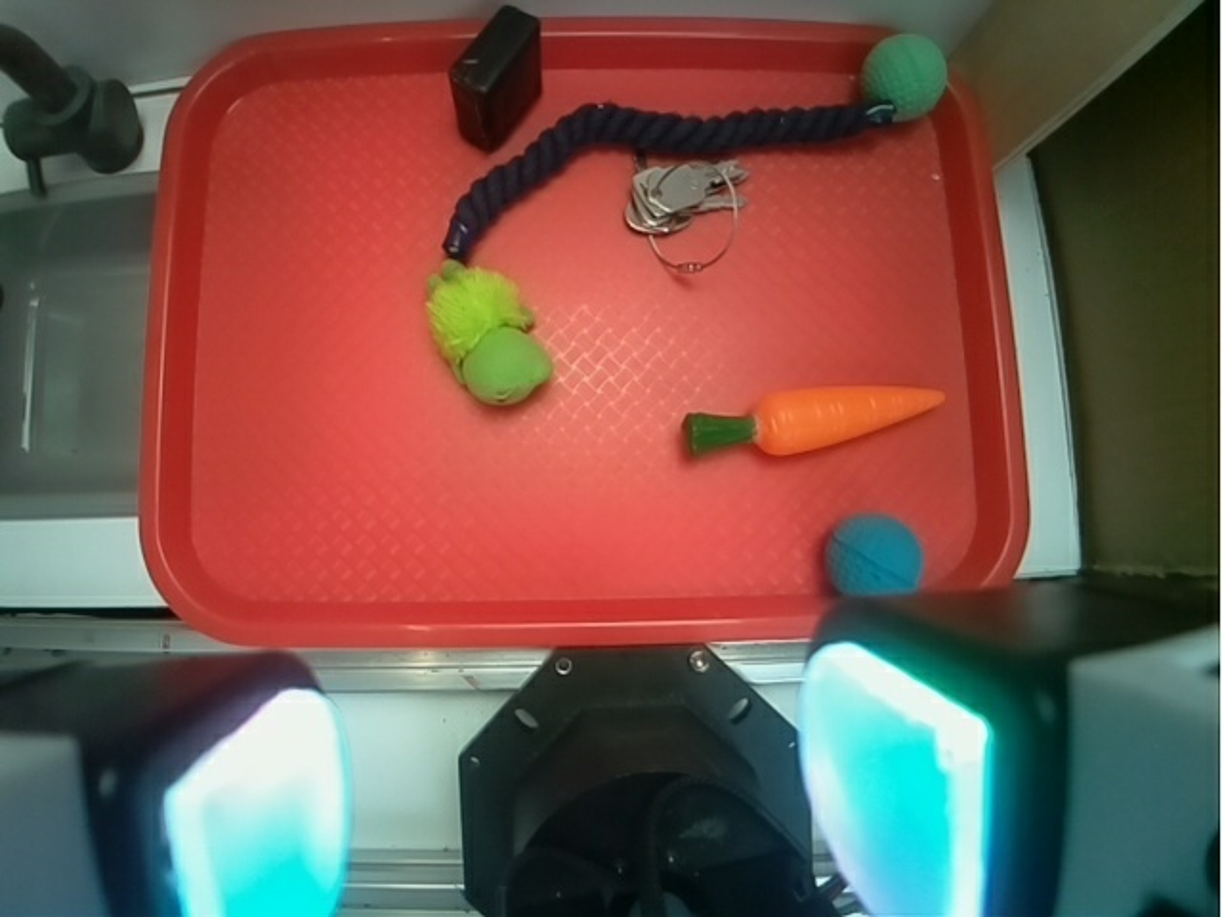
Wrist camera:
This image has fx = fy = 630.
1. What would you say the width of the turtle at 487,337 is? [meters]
approx. 0.041 m
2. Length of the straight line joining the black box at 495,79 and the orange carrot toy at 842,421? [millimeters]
approx. 217 mm
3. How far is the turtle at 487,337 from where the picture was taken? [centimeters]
approx. 26.6 cm
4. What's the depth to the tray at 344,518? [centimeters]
approx. 29.1 cm
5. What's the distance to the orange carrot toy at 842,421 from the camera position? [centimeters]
approx. 28.4 cm
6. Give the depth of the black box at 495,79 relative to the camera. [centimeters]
approx. 27.0 cm
